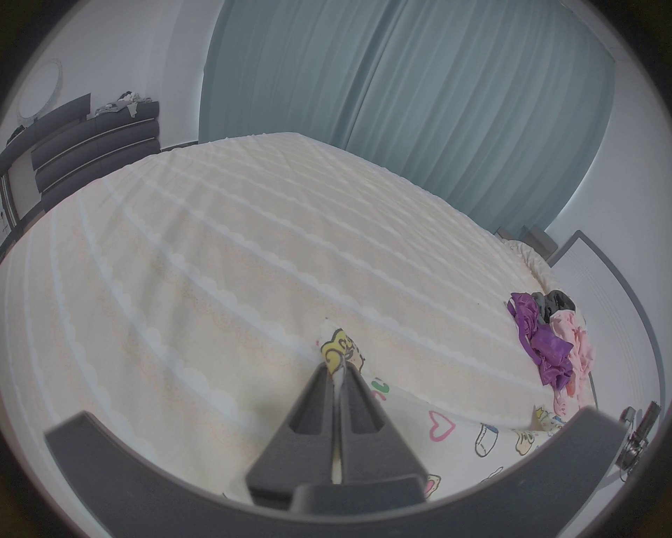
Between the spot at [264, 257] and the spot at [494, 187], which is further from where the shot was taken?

The spot at [494, 187]

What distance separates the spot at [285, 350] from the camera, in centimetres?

Roughly 15.5 centimeters

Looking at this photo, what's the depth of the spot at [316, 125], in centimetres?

Roughly 106.8 centimeters

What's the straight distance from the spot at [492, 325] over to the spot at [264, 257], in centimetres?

Roughly 42.3 centimeters

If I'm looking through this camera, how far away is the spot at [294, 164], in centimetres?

Roughly 49.5 centimeters

